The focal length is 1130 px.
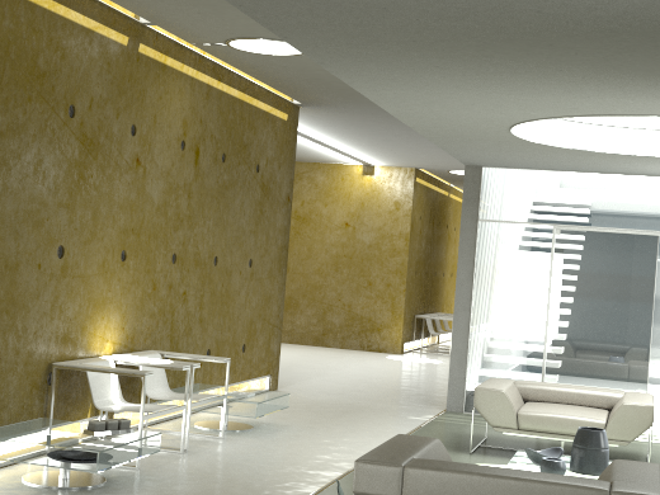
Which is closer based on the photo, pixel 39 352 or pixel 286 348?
pixel 39 352

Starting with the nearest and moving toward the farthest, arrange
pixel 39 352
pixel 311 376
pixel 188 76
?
pixel 39 352
pixel 188 76
pixel 311 376

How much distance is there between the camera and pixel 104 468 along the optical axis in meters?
6.78

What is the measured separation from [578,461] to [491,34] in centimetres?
347

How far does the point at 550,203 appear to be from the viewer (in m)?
12.1

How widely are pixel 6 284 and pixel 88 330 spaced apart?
122 cm

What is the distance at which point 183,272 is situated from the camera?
10.2m

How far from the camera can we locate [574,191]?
12000 mm

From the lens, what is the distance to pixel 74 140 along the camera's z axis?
809cm

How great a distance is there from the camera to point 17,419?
7.61 m

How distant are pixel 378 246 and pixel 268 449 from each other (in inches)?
439

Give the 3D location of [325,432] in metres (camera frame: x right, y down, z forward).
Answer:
(-0.04, 1.66, 10.10)

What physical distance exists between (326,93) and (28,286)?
5075 millimetres

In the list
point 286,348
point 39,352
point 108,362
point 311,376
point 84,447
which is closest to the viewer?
point 84,447

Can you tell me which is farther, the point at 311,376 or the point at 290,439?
the point at 311,376

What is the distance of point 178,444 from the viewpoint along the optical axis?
8.87 meters

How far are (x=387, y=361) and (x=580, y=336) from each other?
6600 millimetres

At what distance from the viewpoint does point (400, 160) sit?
61.4ft

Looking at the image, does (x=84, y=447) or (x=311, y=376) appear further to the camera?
(x=311, y=376)

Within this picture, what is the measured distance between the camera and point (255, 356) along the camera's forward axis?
482 inches

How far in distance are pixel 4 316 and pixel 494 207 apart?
20.6 feet

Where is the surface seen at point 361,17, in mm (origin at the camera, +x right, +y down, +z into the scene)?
(149, -1096, 5364)

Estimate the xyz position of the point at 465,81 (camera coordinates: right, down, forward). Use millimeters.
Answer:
(835, -1022, 6942)
